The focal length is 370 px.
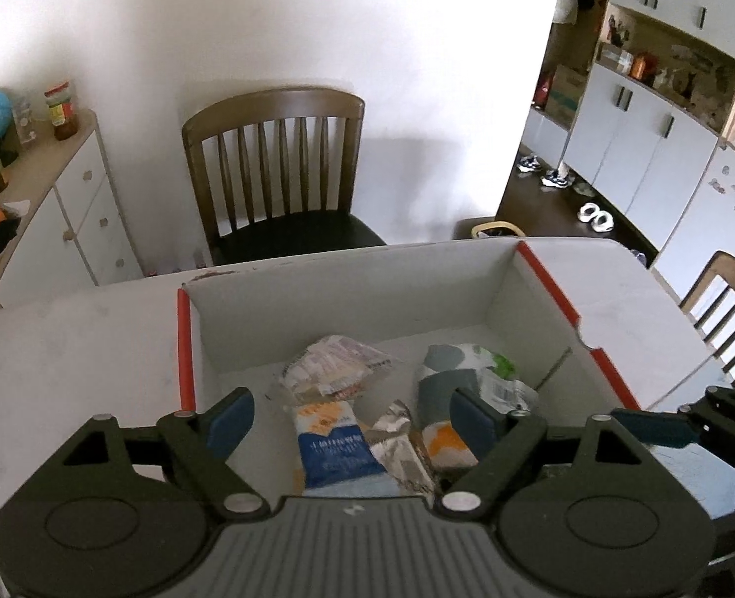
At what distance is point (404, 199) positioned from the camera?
3.956 ft

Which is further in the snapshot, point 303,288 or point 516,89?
point 516,89

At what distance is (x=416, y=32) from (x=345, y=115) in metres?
0.31

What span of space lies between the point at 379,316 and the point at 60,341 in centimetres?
34.1

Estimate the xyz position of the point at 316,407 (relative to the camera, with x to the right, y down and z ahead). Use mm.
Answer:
(-34, 72, 239)

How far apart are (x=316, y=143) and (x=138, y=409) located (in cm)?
83.0

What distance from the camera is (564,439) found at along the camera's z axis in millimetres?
83

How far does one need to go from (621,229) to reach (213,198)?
2.33m

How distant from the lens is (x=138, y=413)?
10.46 inches

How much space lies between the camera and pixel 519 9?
76.9 centimetres

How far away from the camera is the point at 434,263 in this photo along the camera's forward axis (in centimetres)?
29.2

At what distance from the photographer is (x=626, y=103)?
1603 mm

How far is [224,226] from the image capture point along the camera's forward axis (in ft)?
3.11

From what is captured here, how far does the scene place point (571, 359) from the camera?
0.26 m

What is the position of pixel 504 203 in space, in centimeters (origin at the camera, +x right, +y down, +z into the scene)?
(83.3, -57.7, 210.2)

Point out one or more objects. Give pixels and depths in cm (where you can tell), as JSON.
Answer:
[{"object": "clear snack bag", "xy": [334, 368]}, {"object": "wooden chair", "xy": [277, 172], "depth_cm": 93.6}, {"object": "blue pack", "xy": [336, 452], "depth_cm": 19.9}, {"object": "white sideboard", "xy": [73, 206], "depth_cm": 56.8}, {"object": "silver foil packet", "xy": [398, 442], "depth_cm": 23.3}, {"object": "grey-green pouch", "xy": [460, 375], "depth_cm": 28.5}]

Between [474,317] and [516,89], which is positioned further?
[516,89]

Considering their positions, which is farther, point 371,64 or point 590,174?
point 590,174
